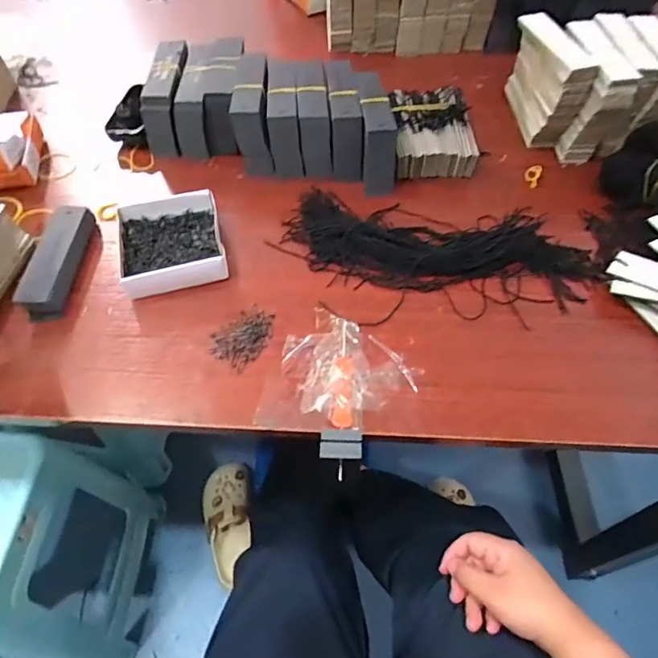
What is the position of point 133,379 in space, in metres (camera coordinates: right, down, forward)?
(-0.171, 0.044, 0.428)

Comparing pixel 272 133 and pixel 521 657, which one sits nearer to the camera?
pixel 521 657

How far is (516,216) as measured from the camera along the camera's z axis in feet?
1.82

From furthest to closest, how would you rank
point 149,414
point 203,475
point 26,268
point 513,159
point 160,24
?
point 203,475
point 160,24
point 513,159
point 26,268
point 149,414

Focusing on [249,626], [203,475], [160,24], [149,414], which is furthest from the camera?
[203,475]

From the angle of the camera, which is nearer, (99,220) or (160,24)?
(99,220)

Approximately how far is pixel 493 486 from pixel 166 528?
0.75 m

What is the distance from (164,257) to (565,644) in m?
0.49

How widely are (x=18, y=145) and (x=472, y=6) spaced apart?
65.3 centimetres

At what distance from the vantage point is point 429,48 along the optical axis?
773 millimetres

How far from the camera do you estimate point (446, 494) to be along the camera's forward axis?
1.10 metres

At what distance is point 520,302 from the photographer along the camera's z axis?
480mm

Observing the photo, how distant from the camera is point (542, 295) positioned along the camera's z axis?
0.49 m

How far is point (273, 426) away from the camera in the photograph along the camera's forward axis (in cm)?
39.9

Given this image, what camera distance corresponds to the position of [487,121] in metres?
0.70

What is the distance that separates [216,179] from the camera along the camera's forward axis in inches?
23.66

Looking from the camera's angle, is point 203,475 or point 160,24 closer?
point 160,24

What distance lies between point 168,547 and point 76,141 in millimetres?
831

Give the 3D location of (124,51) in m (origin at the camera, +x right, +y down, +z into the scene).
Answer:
(-0.319, -0.432, 0.765)

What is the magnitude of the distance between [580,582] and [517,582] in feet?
2.69

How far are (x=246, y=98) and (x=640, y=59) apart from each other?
17.48 inches

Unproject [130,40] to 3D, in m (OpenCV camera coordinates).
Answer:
(-0.321, -0.468, 0.795)

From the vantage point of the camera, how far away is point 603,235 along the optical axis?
0.57 m
